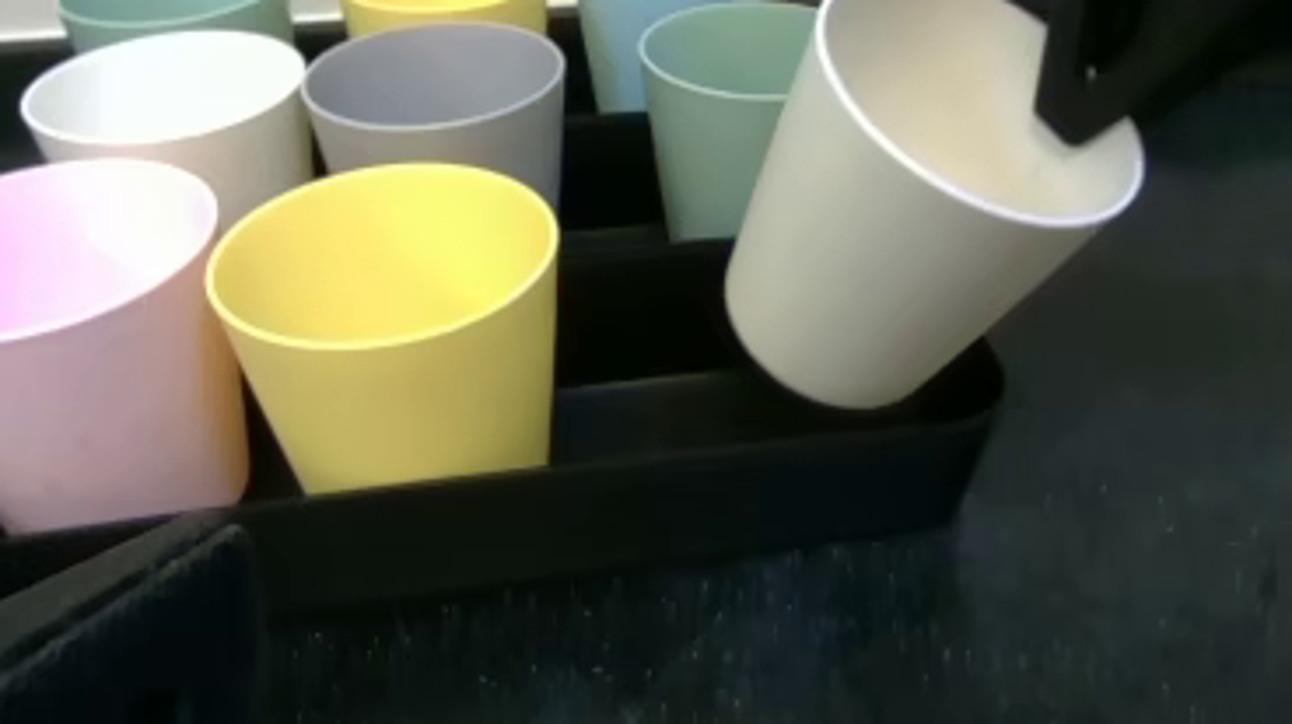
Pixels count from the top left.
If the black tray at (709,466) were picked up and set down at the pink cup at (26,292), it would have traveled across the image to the left.
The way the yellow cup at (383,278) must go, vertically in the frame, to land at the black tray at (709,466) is down.
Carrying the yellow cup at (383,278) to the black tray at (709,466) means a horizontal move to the right in the frame.
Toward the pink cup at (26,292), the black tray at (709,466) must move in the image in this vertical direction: up.
